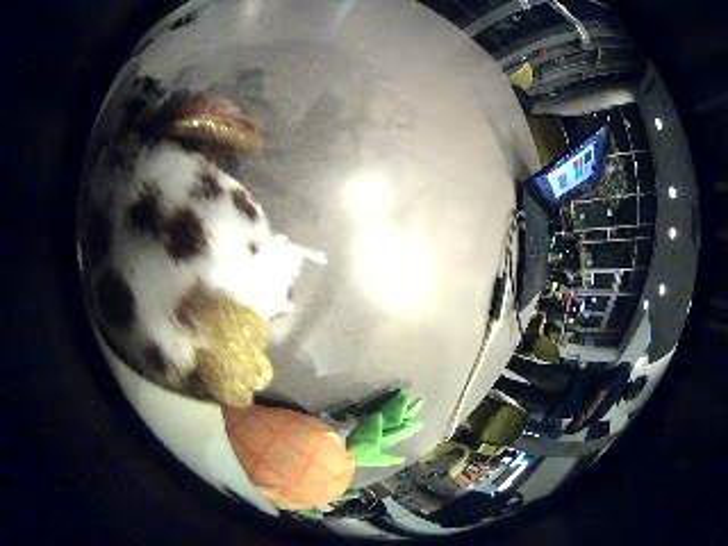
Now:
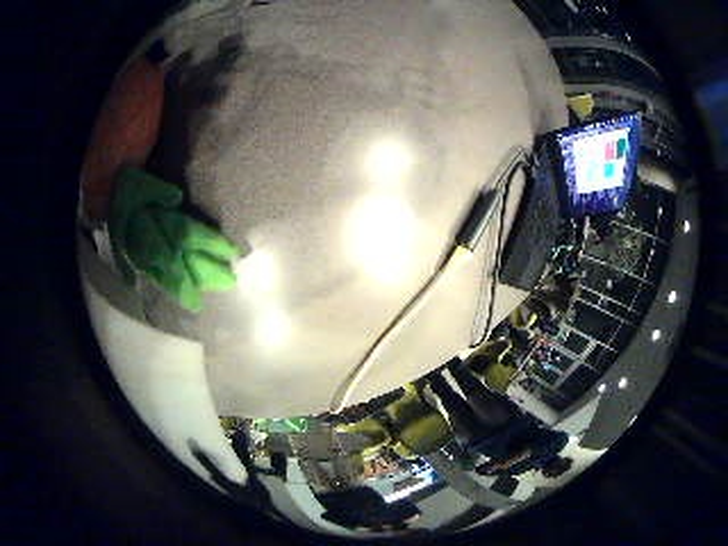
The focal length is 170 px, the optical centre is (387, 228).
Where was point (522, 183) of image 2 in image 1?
[516, 233]
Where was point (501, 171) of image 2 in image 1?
[503, 245]
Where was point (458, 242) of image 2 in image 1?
[492, 315]
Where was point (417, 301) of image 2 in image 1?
[479, 357]
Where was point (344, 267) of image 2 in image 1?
[444, 371]
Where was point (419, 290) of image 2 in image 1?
[478, 351]
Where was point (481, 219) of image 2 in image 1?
[502, 295]
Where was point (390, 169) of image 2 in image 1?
[454, 317]
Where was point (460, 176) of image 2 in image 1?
[484, 281]
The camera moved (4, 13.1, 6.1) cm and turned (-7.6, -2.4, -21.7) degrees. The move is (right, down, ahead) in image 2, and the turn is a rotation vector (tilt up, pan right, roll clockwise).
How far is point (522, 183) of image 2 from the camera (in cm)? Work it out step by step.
In image 1: (516, 233)
Lens distortion: too large to triangulate
Estimated depth: about 20.5 cm
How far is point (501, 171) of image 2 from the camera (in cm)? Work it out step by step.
In image 1: (503, 245)
Lens distortion: too large to triangulate
Estimated depth: about 17.2 cm
